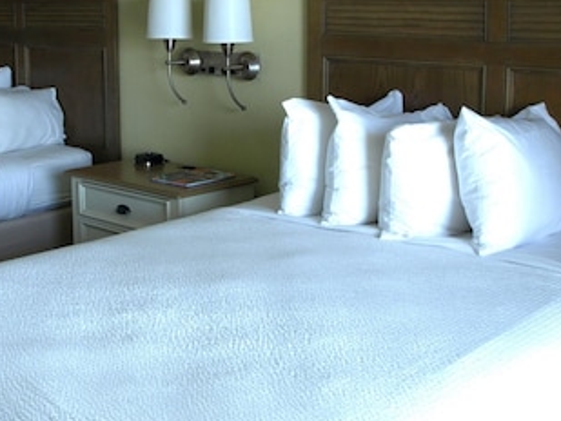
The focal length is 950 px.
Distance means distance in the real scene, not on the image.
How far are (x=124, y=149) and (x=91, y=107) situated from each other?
0.90ft

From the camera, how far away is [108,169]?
388 cm

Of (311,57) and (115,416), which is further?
(311,57)

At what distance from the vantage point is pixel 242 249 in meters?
2.65

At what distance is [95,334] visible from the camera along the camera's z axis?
6.58 feet

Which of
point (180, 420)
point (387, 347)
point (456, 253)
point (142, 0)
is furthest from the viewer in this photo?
point (142, 0)

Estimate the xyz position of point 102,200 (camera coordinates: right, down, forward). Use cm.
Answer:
(-70, -4, 375)

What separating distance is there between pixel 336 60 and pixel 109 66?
1280mm

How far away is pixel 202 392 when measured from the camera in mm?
1729

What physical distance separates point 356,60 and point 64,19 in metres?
1.70

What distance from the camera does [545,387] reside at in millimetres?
1939

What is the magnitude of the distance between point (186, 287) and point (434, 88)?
1248 millimetres

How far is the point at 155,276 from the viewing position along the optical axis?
240cm

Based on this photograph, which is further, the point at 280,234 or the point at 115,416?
the point at 280,234

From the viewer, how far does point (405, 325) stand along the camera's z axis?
2069 mm

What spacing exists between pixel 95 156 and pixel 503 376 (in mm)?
2894

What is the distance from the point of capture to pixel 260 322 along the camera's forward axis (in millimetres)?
2101

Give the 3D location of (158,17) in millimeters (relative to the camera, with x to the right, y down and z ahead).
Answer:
(-472, -753, 3656)

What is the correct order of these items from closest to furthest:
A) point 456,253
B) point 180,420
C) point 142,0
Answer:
point 180,420 < point 456,253 < point 142,0

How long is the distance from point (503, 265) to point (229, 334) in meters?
0.81

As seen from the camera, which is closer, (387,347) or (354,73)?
(387,347)

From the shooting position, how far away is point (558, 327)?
2101 millimetres

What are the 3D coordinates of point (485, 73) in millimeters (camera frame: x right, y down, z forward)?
(634, -428, 3024)
